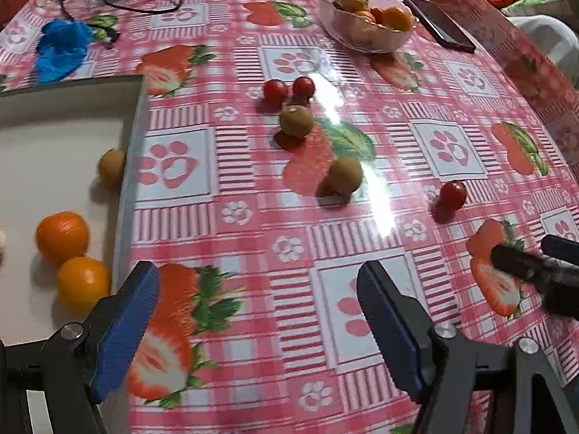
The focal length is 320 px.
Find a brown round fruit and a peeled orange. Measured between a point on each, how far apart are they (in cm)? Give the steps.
Brown round fruit: at (296, 119), depth ~ 23.6 cm
Peeled orange: at (61, 235), depth ~ 15.7 cm
Offset in the image plane ~ 16.0 cm
Depth offset = 23.6 - 15.7 = 7.9 cm
Total distance = sqrt(offset in the image plane**2 + depth offset**2) = sqrt(16.0**2 + 7.9**2) = 17.8 cm
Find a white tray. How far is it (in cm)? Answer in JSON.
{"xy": [18, 157], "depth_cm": 22.1}
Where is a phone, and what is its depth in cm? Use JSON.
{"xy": [435, 18], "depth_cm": 42.3}
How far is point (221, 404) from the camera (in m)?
0.143
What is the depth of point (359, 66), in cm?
32.3
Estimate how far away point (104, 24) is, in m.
0.351
